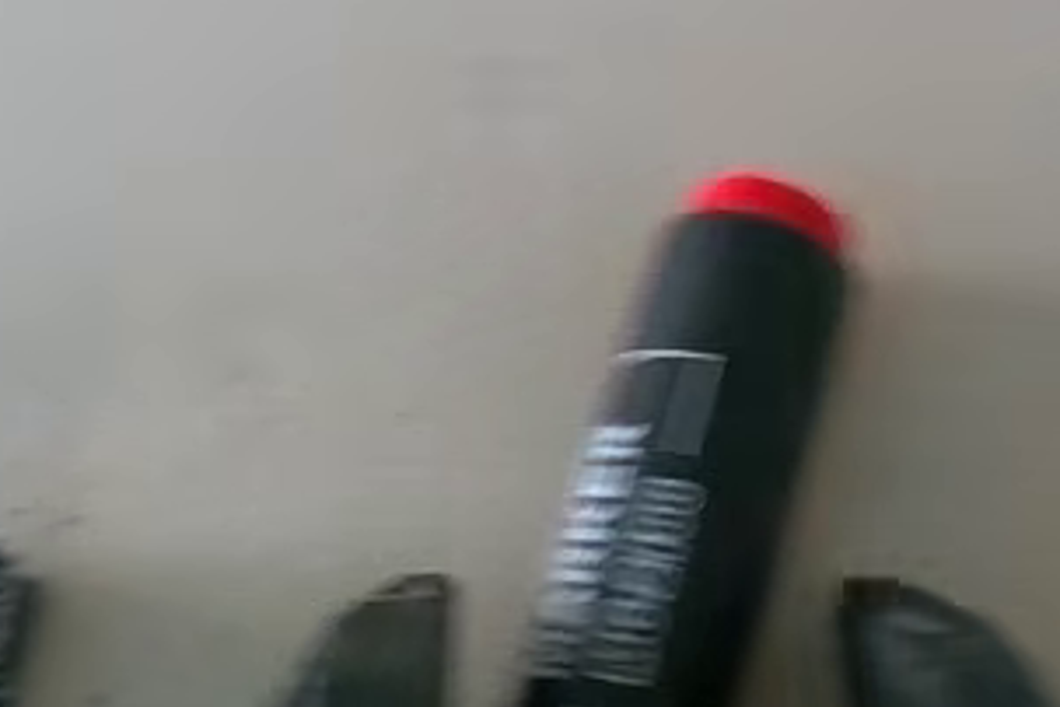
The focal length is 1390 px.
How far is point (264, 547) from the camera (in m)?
0.145
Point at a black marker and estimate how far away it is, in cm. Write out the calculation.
Position in the image: (669, 540)
Endpoints: (536, 630), (734, 689)
Span in the image = √((734 - 536)² + (689 - 630)²) = 207 px
True span ≈ 1.9 cm
Distance = focal length · true span / span in the image = 1390 · 1.9 / 207 = 12.8 cm
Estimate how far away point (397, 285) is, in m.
0.152
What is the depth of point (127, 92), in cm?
16.5
